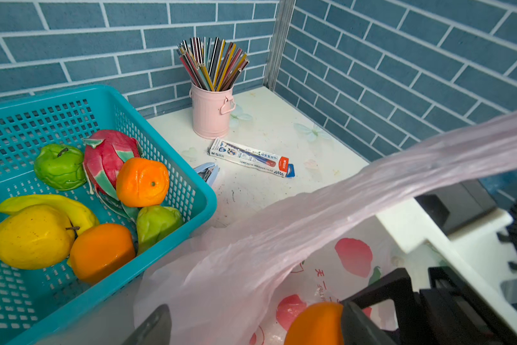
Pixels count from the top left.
(1) To move the dragon fruit located at (111, 148) away from the middle of the image, do I slide it right or left?
a: left
b: right
Solution: a: left
(2) If a horizontal line sweeps down the photo from its top edge, which would it touch first, the orange located at (103, 247) or the dragon fruit located at (111, 148)?
a: the dragon fruit
b: the orange
Solution: a: the dragon fruit
(3) Is the green fruit located at (58, 164) most distant from the right or left edge of the photo?
a: left
b: right
Solution: b: right
